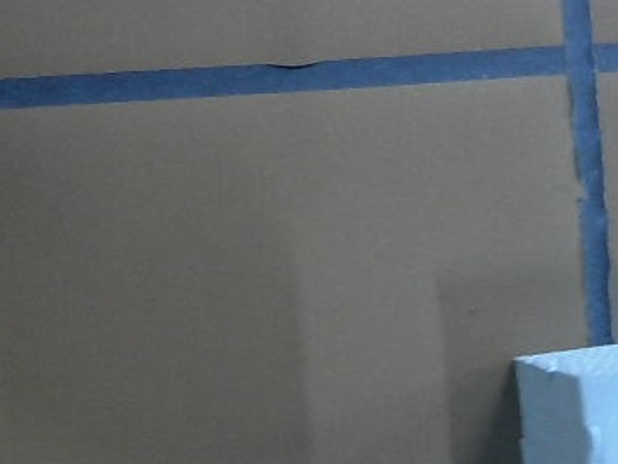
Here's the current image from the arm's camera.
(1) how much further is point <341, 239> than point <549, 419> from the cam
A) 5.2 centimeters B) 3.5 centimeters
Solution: B
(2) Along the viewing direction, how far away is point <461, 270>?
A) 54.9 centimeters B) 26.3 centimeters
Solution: B
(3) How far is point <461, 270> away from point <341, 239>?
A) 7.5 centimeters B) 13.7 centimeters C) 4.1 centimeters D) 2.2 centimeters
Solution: C
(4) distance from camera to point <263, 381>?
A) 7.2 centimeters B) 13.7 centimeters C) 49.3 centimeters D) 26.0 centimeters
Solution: D
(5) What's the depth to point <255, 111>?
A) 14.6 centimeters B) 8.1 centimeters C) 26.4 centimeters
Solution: C
